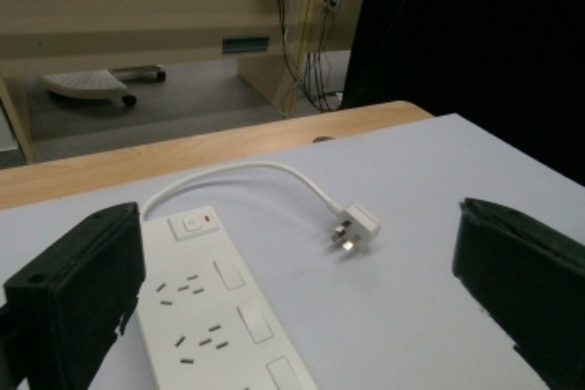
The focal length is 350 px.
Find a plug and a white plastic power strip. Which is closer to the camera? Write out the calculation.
Plug: at (358, 228), depth ≈ 31.4 cm
White plastic power strip: at (220, 346), depth ≈ 22.2 cm
Compare the depths: 22.2 < 31.4
Closer to the camera: white plastic power strip
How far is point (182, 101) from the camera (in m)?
1.796
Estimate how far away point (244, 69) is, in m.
2.026
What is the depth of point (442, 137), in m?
0.516
